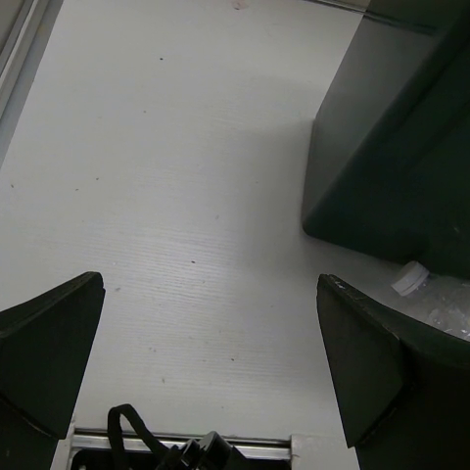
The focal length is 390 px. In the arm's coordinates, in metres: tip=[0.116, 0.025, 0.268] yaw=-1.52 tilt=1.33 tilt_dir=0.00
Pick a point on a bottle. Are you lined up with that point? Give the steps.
Bottle: pixel (465, 308)
Where the gripper would land if it went straight down: (161, 365)
Offset right in the image ≈ 0.299 m
Offset up in the image ≈ 0.055 m
Image right, in the arm's axes = (cos(yaw), sin(yaw)) = (cos(-1.52), sin(-1.52)) = (0.051, -0.999)
Image up, in the arm's axes = (-sin(yaw), cos(yaw)) = (0.999, 0.051)
Move = offset right × image right + offset up × image up = 0.299 × (0.051, -0.999) + 0.055 × (0.999, 0.051) = (0.070, -0.296) m
New position = tip + move = (0.116, 0.025) + (0.070, -0.296) = (0.186, -0.271) m
Length of the move = √(0.070² + (-0.296)²) = 0.304 m
Lined up (within 0.02 m)? 0.304 ≥ 0.02, so no
